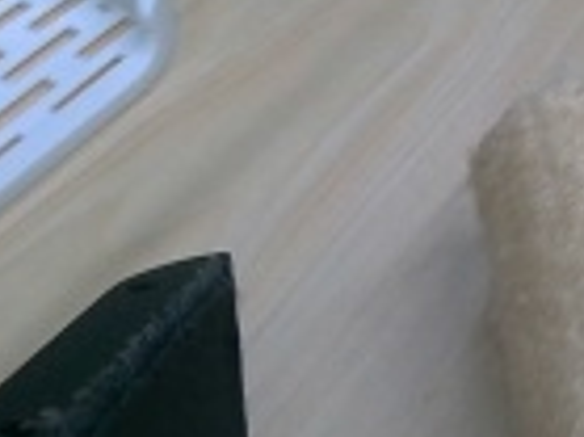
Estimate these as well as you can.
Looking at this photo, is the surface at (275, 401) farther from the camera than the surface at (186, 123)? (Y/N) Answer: N
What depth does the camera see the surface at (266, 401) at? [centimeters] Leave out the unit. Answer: 19
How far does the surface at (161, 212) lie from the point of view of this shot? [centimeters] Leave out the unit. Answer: 22
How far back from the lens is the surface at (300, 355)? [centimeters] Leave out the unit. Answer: 19
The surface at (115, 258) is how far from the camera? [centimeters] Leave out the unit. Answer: 22
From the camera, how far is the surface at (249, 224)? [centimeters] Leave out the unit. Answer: 21
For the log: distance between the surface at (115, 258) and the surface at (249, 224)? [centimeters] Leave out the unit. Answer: 3
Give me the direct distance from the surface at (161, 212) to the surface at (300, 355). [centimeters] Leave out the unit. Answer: 5
